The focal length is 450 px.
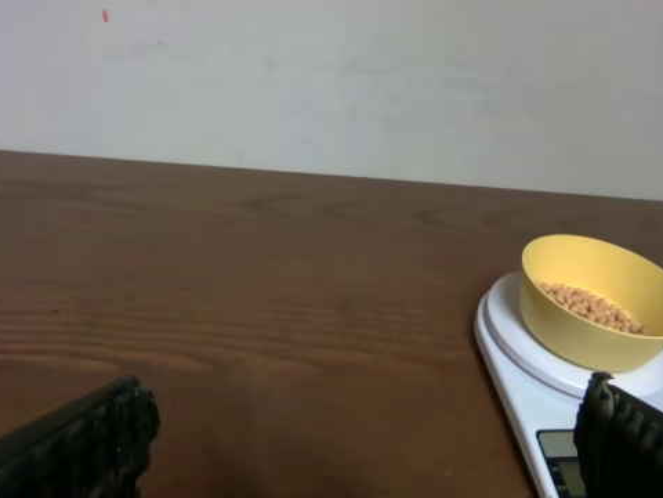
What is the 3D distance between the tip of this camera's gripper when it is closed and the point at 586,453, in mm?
47

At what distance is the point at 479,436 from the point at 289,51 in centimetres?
45.9

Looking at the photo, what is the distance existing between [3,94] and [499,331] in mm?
599

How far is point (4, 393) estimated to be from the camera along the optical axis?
284 mm

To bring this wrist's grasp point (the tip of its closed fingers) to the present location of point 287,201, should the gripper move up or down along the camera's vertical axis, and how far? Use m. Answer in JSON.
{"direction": "up", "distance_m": 0.090}

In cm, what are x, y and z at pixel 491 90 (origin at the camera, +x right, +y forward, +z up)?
(21.0, 57.1, 20.7)

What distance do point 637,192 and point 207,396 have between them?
27.64 inches

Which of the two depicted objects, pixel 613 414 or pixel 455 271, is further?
pixel 455 271

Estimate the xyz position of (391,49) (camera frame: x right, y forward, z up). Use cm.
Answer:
(7.4, 53.8, 24.2)

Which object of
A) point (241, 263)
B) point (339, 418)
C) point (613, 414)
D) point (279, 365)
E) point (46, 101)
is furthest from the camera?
point (46, 101)

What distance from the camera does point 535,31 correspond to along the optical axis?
534mm

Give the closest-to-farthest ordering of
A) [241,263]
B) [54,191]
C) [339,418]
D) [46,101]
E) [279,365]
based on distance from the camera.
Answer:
1. [339,418]
2. [279,365]
3. [241,263]
4. [54,191]
5. [46,101]

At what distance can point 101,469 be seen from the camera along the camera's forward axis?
0.272 ft

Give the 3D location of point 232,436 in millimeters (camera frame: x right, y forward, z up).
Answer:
(-58, 270, -111)

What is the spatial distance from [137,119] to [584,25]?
0.569 m

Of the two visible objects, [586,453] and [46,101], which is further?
[46,101]

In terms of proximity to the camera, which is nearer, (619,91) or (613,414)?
(613,414)

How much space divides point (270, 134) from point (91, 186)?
0.213 metres

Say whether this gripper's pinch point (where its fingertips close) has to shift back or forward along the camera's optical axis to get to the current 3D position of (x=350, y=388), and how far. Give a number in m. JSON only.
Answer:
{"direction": "forward", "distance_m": 0.213}

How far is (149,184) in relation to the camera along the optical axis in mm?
539

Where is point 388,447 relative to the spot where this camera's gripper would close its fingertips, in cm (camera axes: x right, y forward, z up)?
(2.8, 17.7, -8.8)

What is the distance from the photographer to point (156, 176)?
55.9 cm

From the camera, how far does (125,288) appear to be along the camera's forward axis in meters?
0.376

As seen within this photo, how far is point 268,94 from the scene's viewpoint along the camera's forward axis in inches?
22.10

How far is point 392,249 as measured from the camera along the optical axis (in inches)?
18.40

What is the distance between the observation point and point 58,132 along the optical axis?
0.574 m

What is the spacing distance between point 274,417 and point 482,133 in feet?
1.574
